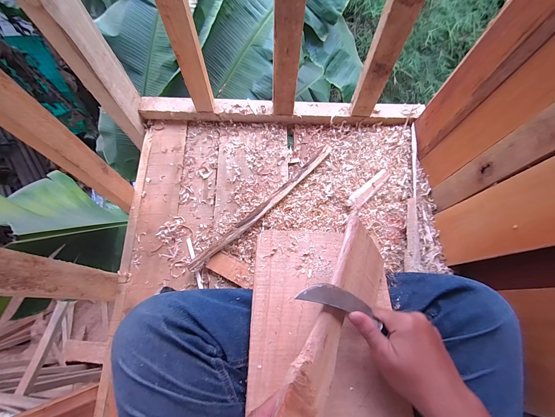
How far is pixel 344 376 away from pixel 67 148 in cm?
52.2

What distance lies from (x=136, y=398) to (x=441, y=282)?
42.5 cm

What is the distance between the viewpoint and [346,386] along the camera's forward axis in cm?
30.7

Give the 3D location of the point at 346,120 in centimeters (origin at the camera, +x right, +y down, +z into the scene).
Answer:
(18.1, -23.1, 65.8)

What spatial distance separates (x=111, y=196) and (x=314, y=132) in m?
0.502

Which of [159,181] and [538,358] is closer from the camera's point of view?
[538,358]

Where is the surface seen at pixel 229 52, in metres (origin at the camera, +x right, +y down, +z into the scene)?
(-0.234, -0.760, 1.225)

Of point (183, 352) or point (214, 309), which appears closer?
point (183, 352)

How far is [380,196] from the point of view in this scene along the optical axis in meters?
0.596

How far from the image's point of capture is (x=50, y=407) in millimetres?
372

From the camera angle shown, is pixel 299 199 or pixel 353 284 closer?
pixel 353 284

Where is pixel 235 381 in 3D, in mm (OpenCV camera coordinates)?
(-53, 216, 313)

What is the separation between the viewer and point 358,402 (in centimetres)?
30.2

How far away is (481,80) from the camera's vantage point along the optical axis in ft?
1.464

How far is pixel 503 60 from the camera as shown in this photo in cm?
40.4

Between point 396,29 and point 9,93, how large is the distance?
23.67 inches

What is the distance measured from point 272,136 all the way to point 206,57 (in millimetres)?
858

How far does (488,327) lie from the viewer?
31.9 cm

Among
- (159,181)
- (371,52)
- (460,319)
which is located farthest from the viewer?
(159,181)

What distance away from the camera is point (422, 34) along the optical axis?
2135mm

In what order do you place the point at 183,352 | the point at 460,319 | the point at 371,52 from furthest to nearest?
the point at 371,52
the point at 460,319
the point at 183,352

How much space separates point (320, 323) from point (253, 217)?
332mm

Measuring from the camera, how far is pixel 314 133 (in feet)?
2.197
